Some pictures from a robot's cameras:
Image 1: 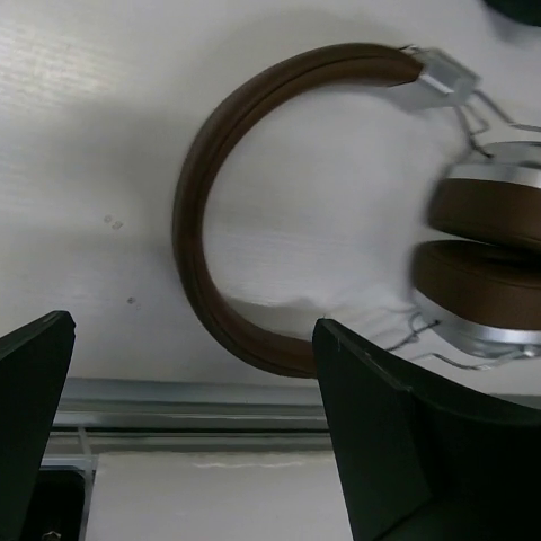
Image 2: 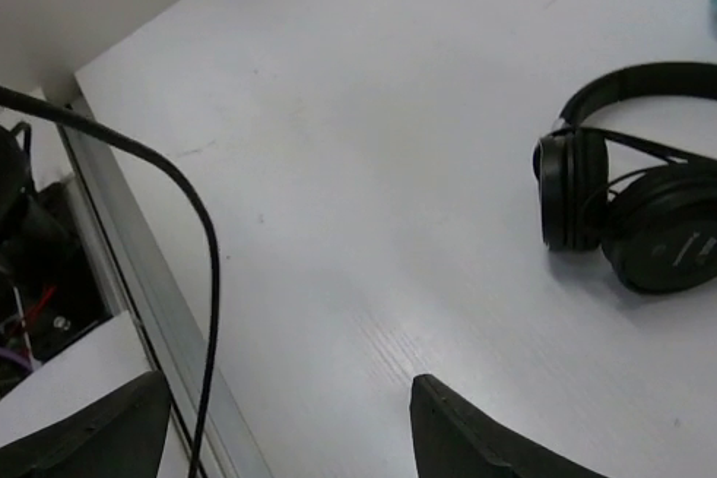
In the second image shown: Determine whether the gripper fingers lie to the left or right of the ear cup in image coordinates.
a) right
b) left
b)
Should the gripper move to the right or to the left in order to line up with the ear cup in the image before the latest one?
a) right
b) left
a)
